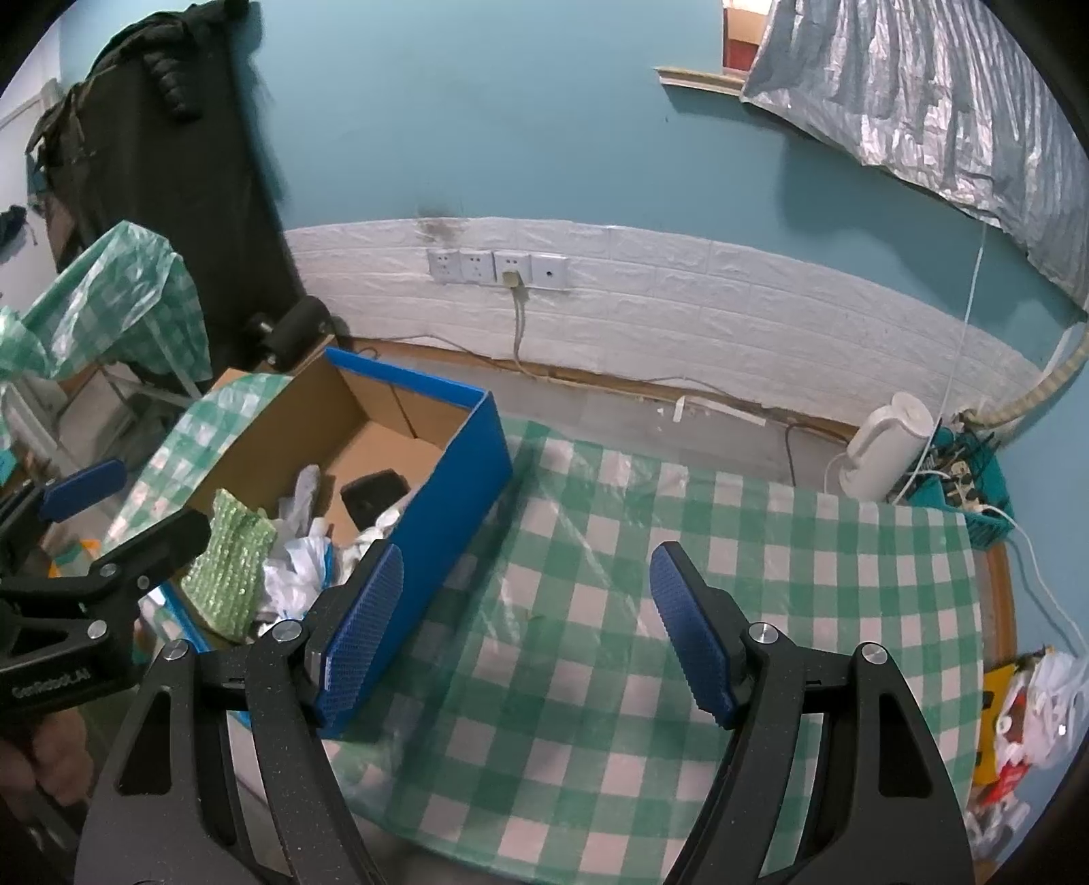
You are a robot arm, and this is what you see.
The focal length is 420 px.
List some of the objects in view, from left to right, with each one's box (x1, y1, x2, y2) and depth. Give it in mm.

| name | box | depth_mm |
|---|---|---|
| green bubble wrap package | [182, 489, 276, 642] | 255 |
| blue cardboard box | [189, 348, 512, 706] | 472 |
| black plastic object | [246, 295, 333, 372] | 975 |
| white plastic bag | [258, 519, 331, 632] | 257 |
| black plastic object | [340, 468, 410, 532] | 381 |
| white wall socket | [427, 248, 463, 283] | 915 |
| white wall socket | [460, 249, 496, 283] | 892 |
| white wall socket | [493, 251, 532, 286] | 852 |
| white wall socket | [530, 253, 568, 289] | 848 |

